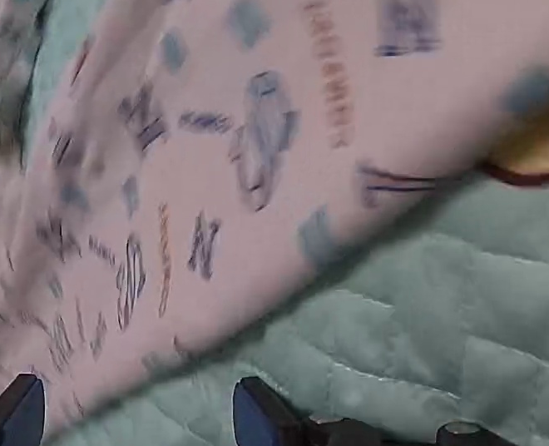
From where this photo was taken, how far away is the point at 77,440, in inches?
Roughly 9.7 in
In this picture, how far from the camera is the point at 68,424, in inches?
Roughly 9.8 in
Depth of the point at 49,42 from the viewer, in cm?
Roughly 29.9 cm
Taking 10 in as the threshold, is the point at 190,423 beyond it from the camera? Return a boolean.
False
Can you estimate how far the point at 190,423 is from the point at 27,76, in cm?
Roughly 23.9 cm
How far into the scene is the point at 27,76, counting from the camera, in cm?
Roughly 32.7 cm
